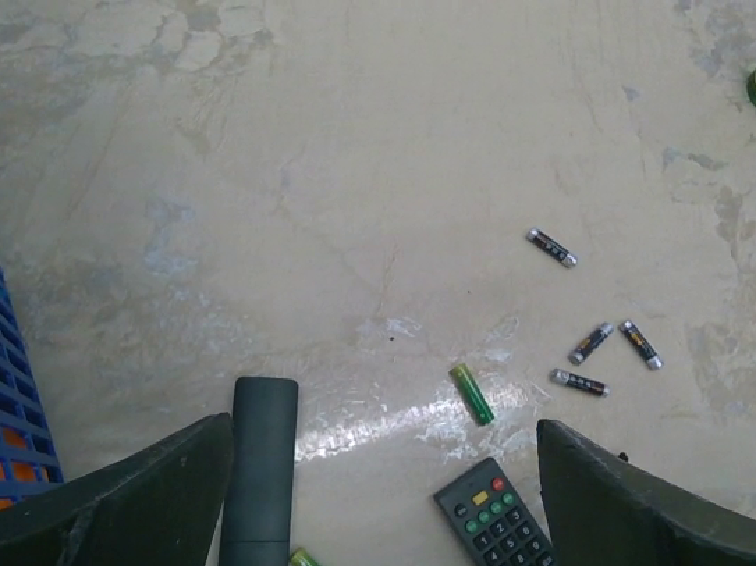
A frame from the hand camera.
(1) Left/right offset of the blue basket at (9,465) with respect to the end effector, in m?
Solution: Approximately 0.155 m to the left.
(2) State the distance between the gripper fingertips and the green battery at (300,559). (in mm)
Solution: The green battery at (300,559) is 195 mm away.
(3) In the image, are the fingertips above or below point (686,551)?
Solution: The fingertips appear above point (686,551) in the image.
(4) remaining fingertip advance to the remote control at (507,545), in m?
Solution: Approximately 0.044 m.
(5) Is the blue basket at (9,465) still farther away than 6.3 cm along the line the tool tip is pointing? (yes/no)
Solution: No.
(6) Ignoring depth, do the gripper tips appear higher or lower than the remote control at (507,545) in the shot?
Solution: In the shot, the gripper tips appear higher than the remote control at (507,545).
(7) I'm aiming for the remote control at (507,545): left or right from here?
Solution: The remote control at (507,545)? right.
